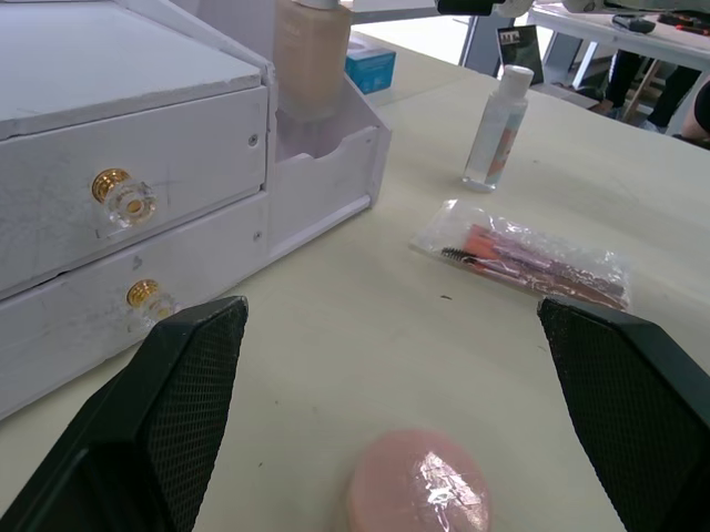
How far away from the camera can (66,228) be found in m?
0.148

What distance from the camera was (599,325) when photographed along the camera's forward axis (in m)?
0.077

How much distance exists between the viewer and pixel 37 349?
0.535 feet

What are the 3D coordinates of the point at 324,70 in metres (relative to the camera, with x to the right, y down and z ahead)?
(-0.018, -0.120, 0.270)

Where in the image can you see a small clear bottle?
[495, 128]

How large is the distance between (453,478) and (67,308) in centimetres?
16.3

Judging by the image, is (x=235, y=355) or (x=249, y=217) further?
(x=249, y=217)

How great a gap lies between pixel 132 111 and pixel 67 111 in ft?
0.070

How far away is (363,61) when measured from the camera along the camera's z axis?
20.01 inches

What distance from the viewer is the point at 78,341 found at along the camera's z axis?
176mm

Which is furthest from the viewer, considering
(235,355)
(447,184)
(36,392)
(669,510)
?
(447,184)

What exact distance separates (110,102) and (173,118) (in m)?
0.022

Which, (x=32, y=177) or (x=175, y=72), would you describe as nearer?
(x=32, y=177)

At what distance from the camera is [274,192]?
244 mm

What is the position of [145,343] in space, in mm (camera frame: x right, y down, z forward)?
(-34, 13, 71)

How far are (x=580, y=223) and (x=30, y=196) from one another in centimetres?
37.7

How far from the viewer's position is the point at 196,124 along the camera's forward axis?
0.174 metres

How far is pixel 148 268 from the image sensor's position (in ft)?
0.613
